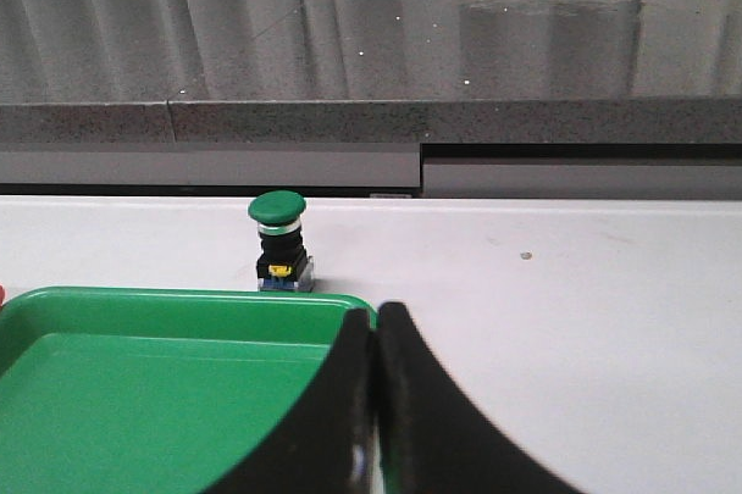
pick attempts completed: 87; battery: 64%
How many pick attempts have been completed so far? 87 pick attempts
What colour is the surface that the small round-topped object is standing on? The surface is white.
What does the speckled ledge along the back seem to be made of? Polished stone, perhaps granite
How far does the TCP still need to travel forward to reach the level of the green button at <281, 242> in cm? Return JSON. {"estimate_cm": 26.1}
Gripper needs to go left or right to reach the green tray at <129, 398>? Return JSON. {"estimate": "left"}
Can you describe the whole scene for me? A shallow green tray sits at the left on a pale tabletop, with a small dark object with a round green top standing just behind it. A grey speckled ledge runs along the back, and the dark, blurry shape of what looks like the gripper pokes up from the bottom of the view.
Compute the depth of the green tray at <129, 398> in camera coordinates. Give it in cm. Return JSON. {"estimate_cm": 35.1}
